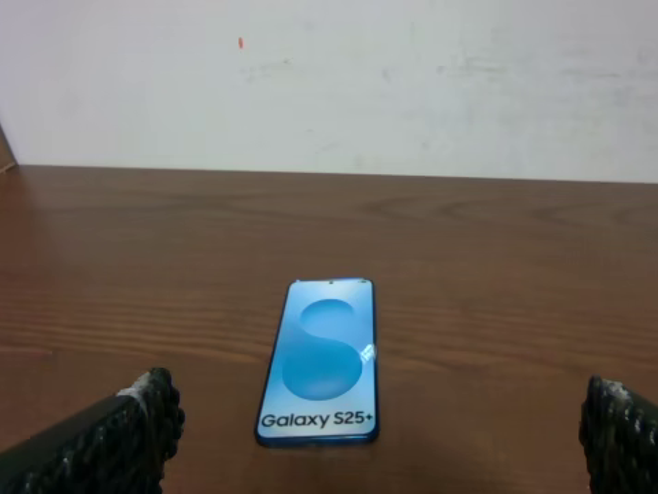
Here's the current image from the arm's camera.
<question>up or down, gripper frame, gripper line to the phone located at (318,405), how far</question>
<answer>14.1 centimeters down.</answer>
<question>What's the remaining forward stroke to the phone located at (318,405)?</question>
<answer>About 13.8 centimeters.</answer>
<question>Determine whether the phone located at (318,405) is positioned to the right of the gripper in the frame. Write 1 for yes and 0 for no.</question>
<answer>0</answer>
